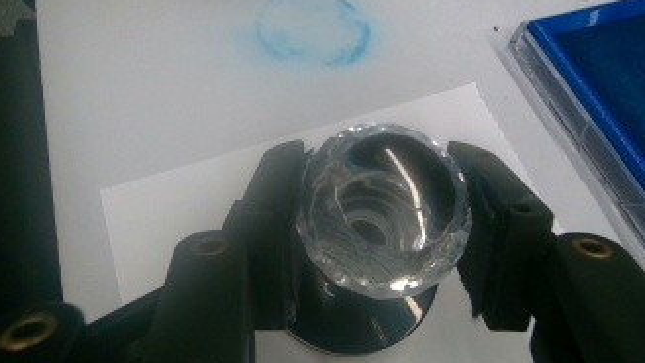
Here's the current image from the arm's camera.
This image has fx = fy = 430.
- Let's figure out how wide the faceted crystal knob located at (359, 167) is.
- 3.5 centimeters.
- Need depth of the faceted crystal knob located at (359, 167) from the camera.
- 9.2 centimeters.
